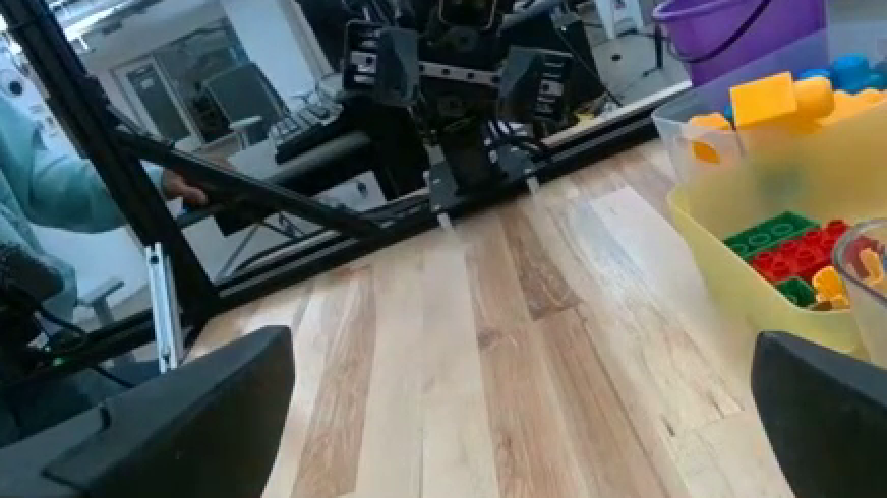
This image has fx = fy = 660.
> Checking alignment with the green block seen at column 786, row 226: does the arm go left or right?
right
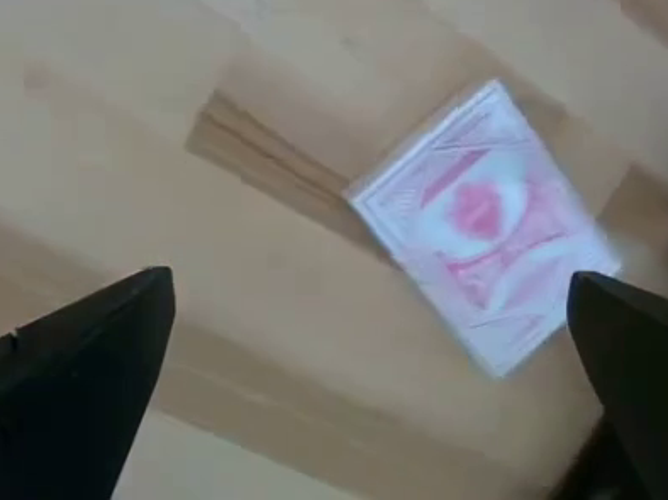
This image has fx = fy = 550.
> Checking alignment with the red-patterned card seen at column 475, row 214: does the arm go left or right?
right
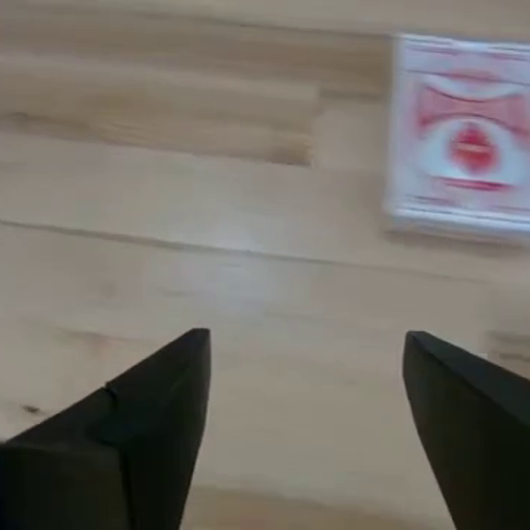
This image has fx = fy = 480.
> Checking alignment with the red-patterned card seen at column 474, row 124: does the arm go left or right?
right
